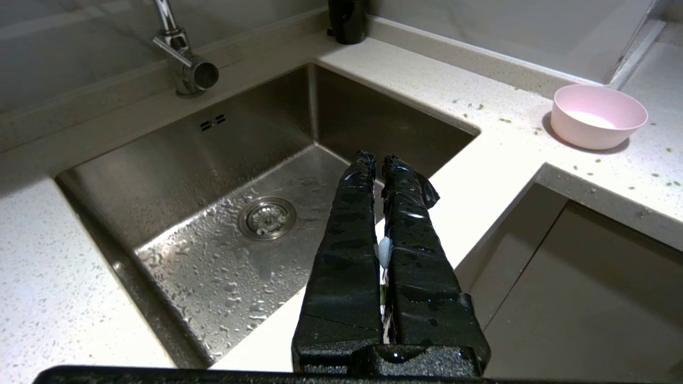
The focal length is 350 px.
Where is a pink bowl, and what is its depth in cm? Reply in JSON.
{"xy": [598, 115], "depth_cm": 53.2}
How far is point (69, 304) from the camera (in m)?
0.319
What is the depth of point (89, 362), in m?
0.282
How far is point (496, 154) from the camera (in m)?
0.483
